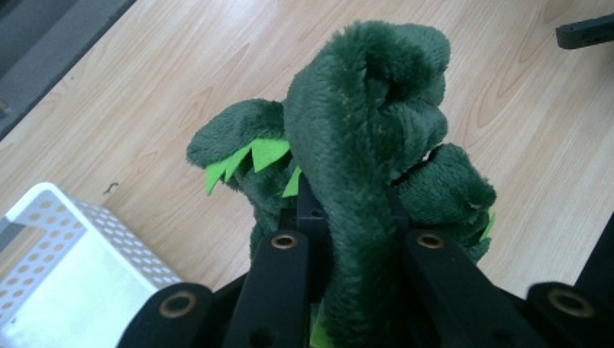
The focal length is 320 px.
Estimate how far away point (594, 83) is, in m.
0.312
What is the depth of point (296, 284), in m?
0.060
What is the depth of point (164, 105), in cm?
37.2
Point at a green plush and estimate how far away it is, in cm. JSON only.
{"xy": [338, 135], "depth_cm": 8.1}
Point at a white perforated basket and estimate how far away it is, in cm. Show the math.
Location: (80, 282)
Opposite edges: (12, 265), (164, 265)
Span in pixels = 164 − 12 = 152 px
Physical span ≈ 14.1 cm
Depth = focal length × physical span / span in pixels = 320 × 14.1 / 152 = 29.7 cm
